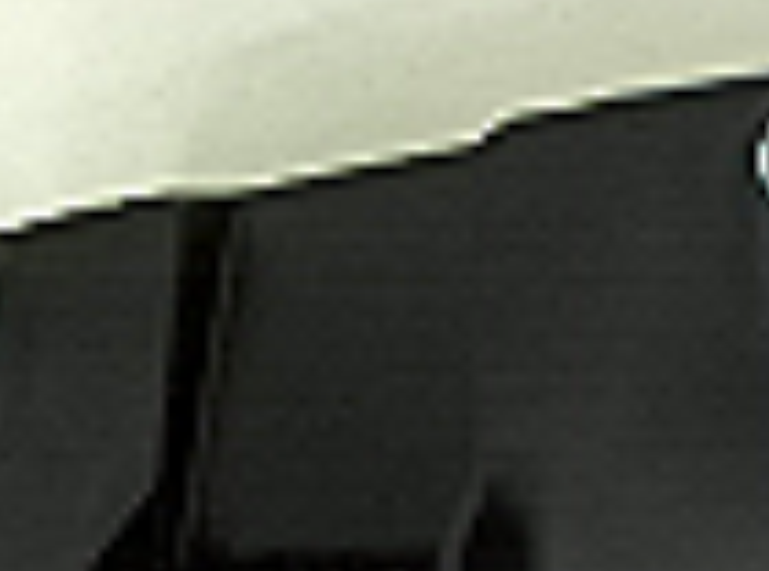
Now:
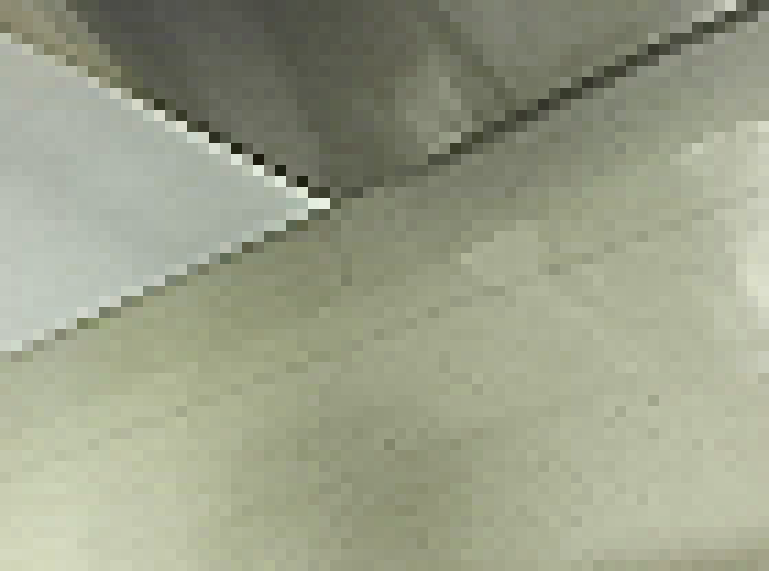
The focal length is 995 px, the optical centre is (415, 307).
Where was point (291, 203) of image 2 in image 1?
out of view
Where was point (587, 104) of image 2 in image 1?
out of view
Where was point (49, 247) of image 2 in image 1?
out of view
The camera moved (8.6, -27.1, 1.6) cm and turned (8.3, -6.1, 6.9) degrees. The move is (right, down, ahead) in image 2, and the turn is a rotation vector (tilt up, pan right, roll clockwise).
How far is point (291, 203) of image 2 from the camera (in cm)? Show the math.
In image 1: out of view, so can't triangulate
Estimated depth: about 87.5 cm
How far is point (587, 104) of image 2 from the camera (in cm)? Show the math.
In image 1: out of view, so can't triangulate
Estimated depth: about 87.8 cm
